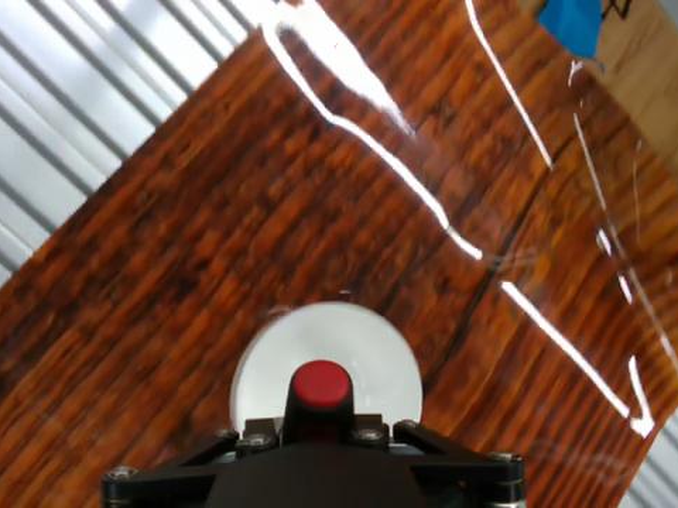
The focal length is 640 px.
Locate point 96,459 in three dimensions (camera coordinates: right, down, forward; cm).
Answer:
(-18.7, 15.9, 48.7)

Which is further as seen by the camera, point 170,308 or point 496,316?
point 496,316

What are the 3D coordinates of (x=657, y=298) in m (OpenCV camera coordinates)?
(0.342, 0.048, 0.700)

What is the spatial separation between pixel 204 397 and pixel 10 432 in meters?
0.144

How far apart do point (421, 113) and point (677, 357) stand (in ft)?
1.316

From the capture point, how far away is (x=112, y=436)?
1.615 ft

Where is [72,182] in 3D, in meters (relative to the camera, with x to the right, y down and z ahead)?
(-0.208, -0.056, 0.494)

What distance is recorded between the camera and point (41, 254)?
0.481 metres

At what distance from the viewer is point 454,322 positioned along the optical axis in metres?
0.624

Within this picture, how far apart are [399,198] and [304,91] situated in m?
0.133

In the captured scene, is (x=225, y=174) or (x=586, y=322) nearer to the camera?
(x=225, y=174)

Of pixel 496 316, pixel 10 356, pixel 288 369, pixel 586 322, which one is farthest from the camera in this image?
pixel 586 322

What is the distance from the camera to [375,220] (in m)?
0.596

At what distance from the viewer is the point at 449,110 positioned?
2.085 ft

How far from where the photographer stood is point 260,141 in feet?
1.825

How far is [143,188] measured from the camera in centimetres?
51.4

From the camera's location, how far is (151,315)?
1.674ft

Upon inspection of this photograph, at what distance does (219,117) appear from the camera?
1.781ft

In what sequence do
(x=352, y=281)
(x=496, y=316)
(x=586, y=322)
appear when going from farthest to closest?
1. (x=586, y=322)
2. (x=496, y=316)
3. (x=352, y=281)

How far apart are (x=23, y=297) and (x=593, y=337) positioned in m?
0.556

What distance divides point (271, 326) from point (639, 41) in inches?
73.18

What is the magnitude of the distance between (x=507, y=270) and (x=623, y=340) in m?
0.168

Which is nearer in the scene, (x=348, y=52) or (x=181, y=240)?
(x=181, y=240)
